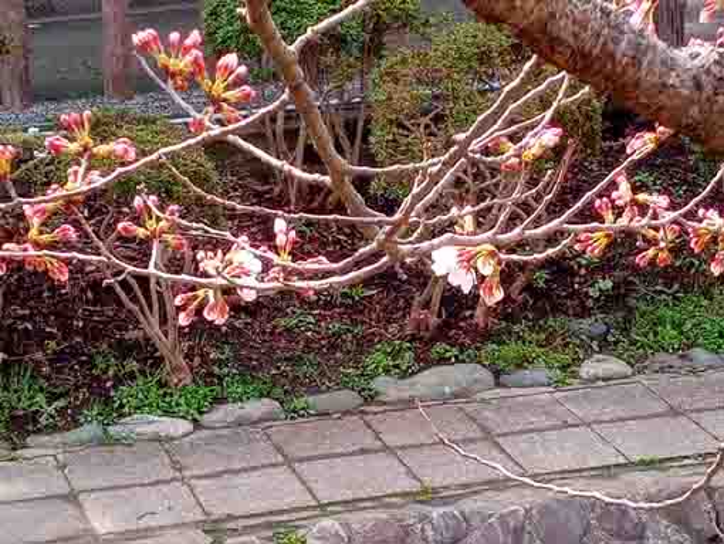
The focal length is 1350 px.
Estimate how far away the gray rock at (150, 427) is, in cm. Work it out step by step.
Opposite edges: (107, 427), (194, 427)
True size ~ 33.5 cm
Apparent size = 194 - 107 = 87 px
Distance = focal length * true size / apparent size = 1350 * 33.5 / 87 = 519.8 cm
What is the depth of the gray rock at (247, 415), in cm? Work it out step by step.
Opposite edges: (199, 421), (282, 407)
True size ~ 33.5 cm
Apparent size = sqrt((282 - 199)**2 + (421 - 407)**2) = 84 px
Distance = focal length * true size / apparent size = 1350 * 33.5 / 84 = 538.4 cm
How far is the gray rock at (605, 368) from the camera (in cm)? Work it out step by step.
Opposite edges: (578, 372), (633, 369)
True size ~ 24.0 cm
Apparent size = sqrt((633 - 578)**2 + (372 - 369)**2) = 55 px
Distance = focal length * true size / apparent size = 1350 * 24.0 / 55 = 589.1 cm
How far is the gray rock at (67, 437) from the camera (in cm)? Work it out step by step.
Opposite edges: (26, 444), (106, 431)
True size ~ 30.7 cm
Apparent size = sqrt((106 - 26)**2 + (444 - 431)**2) = 81 px
Distance = focal length * true size / apparent size = 1350 * 30.7 / 81 = 511.7 cm
